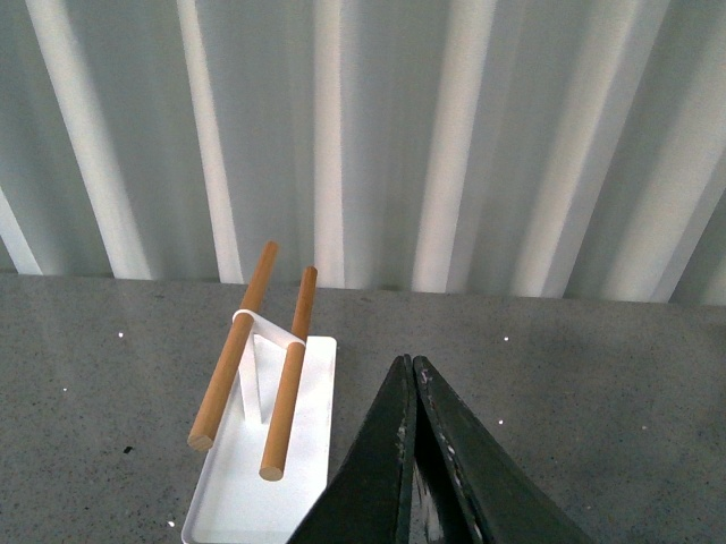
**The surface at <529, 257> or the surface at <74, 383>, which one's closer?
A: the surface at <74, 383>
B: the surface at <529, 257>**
A: the surface at <74, 383>

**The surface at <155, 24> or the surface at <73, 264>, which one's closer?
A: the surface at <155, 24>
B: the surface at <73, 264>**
A: the surface at <155, 24>

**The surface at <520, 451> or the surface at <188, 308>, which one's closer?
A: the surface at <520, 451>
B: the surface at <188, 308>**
A: the surface at <520, 451>

